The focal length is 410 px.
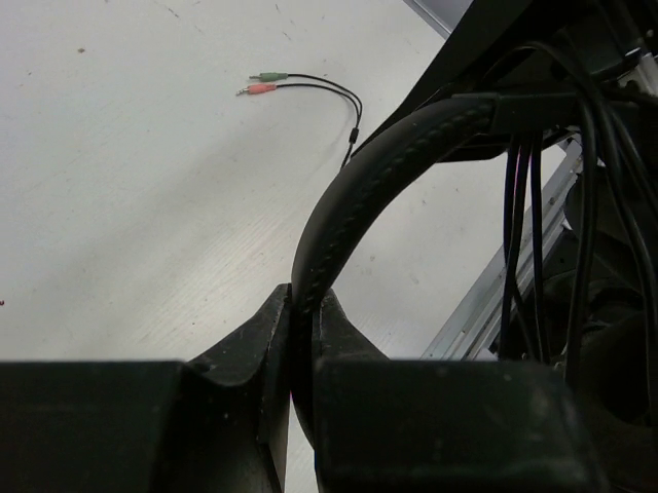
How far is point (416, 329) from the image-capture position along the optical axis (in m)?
0.427

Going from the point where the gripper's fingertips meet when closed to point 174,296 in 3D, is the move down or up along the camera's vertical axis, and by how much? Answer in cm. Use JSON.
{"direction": "down", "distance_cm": 2.6}

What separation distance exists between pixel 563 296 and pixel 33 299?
517 mm

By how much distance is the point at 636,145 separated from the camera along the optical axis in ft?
0.381

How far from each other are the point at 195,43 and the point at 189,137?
0.403 ft

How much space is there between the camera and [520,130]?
4.29 inches

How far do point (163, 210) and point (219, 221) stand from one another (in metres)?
0.054

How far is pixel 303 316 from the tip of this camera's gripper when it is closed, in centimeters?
3.4

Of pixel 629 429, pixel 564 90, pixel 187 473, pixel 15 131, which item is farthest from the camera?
pixel 15 131

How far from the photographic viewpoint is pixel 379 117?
496mm

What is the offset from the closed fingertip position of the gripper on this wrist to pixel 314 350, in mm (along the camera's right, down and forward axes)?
(4, 4, -64)

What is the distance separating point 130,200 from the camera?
389mm

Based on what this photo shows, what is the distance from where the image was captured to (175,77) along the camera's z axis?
44.0cm

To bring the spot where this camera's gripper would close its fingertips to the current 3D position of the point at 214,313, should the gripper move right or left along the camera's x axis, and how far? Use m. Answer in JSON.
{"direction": "left", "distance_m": 0.095}

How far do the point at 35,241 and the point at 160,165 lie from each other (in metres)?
0.131

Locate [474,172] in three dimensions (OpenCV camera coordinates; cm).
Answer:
(19.4, -9.9, 50.9)

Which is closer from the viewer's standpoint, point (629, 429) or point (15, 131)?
point (629, 429)

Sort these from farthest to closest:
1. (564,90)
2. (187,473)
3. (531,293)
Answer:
(531,293) → (564,90) → (187,473)

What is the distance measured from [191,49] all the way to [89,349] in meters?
0.337

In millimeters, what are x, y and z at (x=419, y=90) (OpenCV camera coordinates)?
(44, -71, 179)

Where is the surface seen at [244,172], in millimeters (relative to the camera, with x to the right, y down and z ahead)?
(-82, -83, 428)

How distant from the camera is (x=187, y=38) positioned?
0.458 metres

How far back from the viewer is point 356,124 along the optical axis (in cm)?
48.3

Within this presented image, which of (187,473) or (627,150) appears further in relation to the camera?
(627,150)

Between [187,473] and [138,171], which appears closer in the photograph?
[187,473]

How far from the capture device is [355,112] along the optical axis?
488mm
